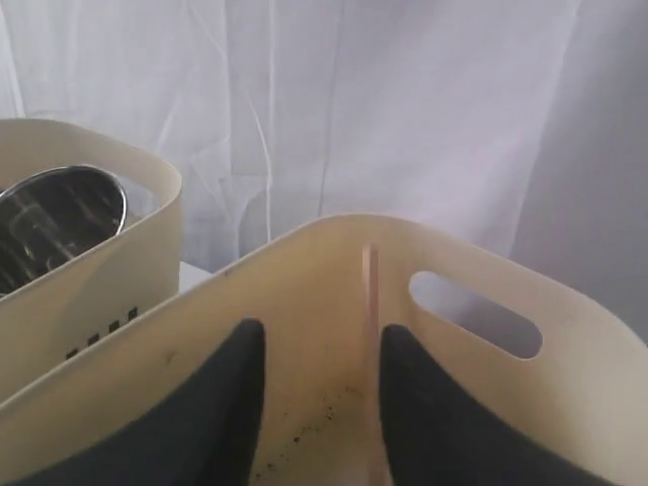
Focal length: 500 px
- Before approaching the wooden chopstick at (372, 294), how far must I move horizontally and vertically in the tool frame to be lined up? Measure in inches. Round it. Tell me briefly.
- Go 1 inch to the right and 3 inches down.
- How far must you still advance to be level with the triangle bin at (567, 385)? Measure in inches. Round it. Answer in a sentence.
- Ignoring sideways offset, the triangle bin at (567, 385) is ahead of the fingertips along the approach axis by 4 inches.
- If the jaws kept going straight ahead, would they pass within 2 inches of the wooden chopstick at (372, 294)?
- No.
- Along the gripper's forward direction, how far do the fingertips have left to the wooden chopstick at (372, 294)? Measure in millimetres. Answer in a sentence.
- Projected onto the approach axis, the distance from the fingertips to the wooden chopstick at (372, 294) comes to 171 millimetres.
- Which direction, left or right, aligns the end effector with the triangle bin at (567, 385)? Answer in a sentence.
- Aligning the TCP with the triangle bin at (567, 385) requires a shift to the right.
